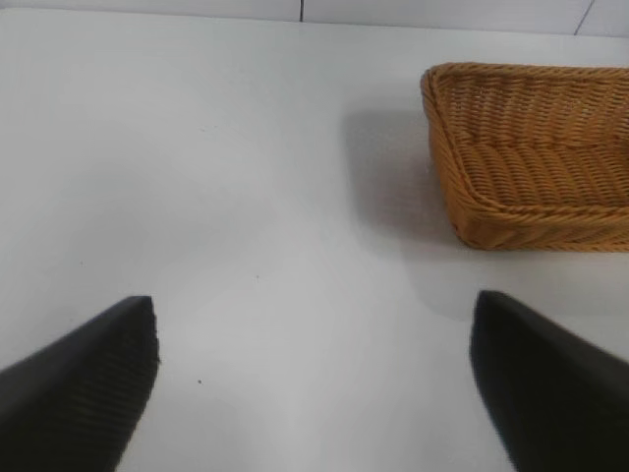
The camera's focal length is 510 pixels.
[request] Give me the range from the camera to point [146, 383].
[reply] 11.7cm
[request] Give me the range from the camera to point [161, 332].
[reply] 39.0cm
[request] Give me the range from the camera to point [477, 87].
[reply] 50.9cm
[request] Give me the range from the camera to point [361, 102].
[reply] 58.6cm
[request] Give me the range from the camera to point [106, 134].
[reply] 51.7cm
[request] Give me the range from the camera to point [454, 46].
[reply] 67.6cm
